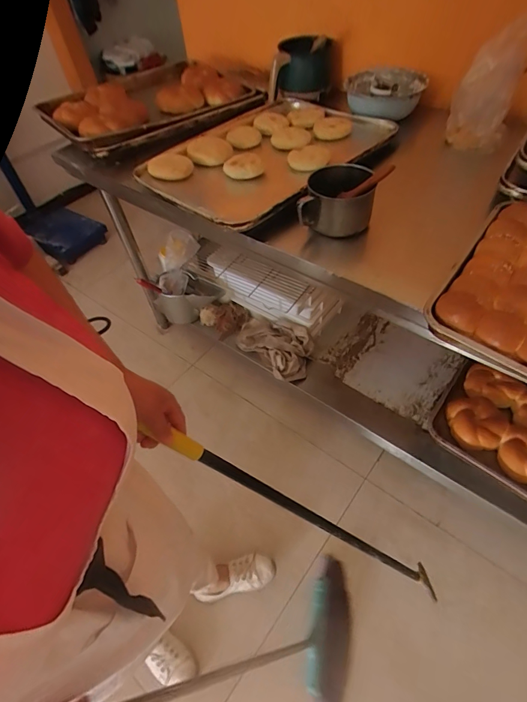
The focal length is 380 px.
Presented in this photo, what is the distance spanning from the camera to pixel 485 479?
38.87 inches

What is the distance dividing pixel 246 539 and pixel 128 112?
1269 mm

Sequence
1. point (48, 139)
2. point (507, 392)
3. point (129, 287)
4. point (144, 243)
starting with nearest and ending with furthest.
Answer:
point (507, 392) < point (48, 139) < point (144, 243) < point (129, 287)

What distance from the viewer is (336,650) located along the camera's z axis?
3.149ft

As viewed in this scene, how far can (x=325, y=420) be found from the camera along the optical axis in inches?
54.95

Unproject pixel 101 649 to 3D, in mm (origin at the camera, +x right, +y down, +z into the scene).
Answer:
(-175, 322, 415)

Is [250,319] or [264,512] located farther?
[250,319]

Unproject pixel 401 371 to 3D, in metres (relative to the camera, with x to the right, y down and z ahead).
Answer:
(0.485, 0.073, 1.346)

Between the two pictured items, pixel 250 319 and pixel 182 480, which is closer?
pixel 182 480

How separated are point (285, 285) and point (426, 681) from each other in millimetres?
1068

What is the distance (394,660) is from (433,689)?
0.10 metres

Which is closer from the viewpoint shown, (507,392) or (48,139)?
(507,392)

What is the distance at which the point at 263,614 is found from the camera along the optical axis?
1014 mm

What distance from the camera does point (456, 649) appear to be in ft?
3.10

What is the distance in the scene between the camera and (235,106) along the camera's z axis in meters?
1.19

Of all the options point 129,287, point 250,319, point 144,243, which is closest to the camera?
point 250,319

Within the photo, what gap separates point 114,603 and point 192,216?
2.425 feet

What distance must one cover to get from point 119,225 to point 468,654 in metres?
1.54

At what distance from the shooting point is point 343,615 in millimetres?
1010

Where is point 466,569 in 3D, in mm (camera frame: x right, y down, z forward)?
(544, 586, 1032)

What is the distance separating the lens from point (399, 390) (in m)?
1.32

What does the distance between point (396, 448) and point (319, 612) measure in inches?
18.78

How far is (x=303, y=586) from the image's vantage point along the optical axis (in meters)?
1.02
